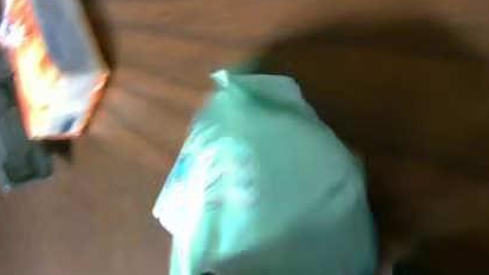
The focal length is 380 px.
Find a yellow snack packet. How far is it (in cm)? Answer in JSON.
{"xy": [44, 35], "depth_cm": 16.9}
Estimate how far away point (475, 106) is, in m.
0.084
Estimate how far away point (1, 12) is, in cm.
28.0
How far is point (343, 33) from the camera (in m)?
0.103
